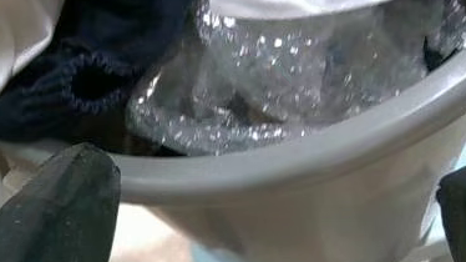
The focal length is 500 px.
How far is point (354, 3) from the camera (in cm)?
19.6
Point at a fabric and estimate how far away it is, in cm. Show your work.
Position in the image: (130, 0)
Opposite edges: (66, 2), (160, 55)
Apparent span = sqrt((160 - 66)^2 + (55 - 2)^2) = 108 px
True span ≈ 4.4 cm
Distance = focal length * true span / apparent span = 500 * 4.4 / 108 = 20.4 cm
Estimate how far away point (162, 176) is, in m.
0.177
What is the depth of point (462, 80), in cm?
17.2
